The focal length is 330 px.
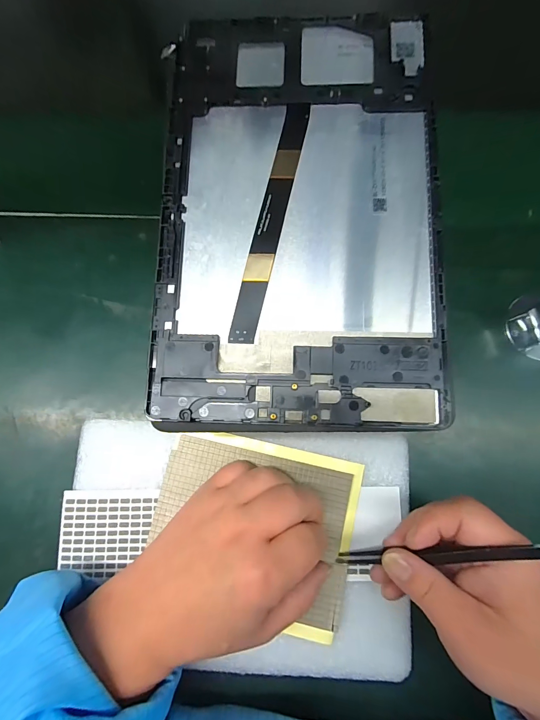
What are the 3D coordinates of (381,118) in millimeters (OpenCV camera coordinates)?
(62, -134, 196)

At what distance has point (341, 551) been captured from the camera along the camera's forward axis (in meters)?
0.227

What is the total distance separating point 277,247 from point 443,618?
0.224 meters

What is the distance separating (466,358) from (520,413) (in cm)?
5.7

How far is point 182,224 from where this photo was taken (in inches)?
7.51

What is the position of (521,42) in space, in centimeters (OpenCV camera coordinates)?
(47.6, -59.6, 67.0)

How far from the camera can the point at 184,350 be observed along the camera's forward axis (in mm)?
172

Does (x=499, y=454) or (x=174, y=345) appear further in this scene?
(x=499, y=454)

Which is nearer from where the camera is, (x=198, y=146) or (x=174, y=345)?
(x=174, y=345)

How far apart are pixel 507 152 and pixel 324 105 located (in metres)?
0.764

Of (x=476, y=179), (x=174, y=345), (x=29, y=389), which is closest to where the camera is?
(x=174, y=345)

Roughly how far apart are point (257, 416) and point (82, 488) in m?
0.169

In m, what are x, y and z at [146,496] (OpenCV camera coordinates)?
(-0.091, 0.101, 0.239)

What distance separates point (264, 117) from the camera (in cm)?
20.0

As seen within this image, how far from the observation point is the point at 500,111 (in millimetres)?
727

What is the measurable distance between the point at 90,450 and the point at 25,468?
0.186 feet

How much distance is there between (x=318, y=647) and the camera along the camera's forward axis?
0.711 feet

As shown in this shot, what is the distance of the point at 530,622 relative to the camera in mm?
164

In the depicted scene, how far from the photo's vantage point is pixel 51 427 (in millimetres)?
264

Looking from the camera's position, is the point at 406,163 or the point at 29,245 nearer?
the point at 406,163

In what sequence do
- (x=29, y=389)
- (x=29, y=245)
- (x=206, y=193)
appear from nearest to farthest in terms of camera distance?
(x=206, y=193), (x=29, y=389), (x=29, y=245)

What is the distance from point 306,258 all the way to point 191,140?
99 millimetres

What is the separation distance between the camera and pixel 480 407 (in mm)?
259
